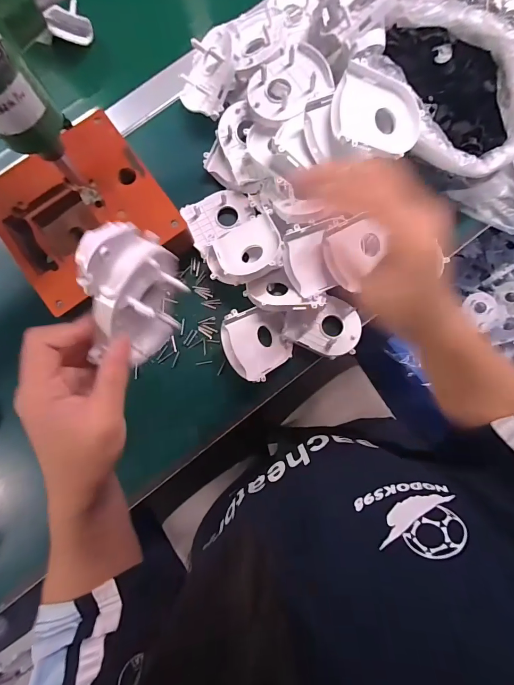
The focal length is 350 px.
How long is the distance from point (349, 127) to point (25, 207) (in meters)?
0.312

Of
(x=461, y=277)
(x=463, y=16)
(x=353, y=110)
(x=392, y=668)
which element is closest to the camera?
(x=392, y=668)

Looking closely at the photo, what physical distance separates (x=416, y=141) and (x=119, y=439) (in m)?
0.357

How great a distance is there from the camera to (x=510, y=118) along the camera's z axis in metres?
0.349

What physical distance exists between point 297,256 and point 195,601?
0.307 m

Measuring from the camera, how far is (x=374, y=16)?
1.069 feet

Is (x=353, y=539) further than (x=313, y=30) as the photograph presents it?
No

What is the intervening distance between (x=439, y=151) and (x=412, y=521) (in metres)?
0.321

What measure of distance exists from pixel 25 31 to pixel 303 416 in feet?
1.547

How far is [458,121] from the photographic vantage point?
0.376m

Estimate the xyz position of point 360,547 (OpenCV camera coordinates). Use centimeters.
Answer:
(6.6, 13.1, 22.4)

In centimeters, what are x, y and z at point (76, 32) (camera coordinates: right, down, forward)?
(-20.9, -35.9, 40.5)

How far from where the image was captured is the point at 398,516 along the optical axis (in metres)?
0.228

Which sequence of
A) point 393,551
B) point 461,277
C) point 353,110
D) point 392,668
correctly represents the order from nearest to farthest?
point 392,668, point 393,551, point 353,110, point 461,277

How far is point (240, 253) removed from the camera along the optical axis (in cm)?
36.1

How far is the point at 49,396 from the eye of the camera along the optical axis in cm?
19.6

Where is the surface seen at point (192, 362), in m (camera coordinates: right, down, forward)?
(-0.072, 0.023, 0.391)

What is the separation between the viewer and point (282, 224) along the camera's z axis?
1.159 ft

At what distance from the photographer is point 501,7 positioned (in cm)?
38.6

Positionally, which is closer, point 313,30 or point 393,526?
point 393,526

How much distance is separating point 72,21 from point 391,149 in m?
0.390

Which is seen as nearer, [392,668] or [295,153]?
[392,668]

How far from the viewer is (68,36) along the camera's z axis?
1.299 ft
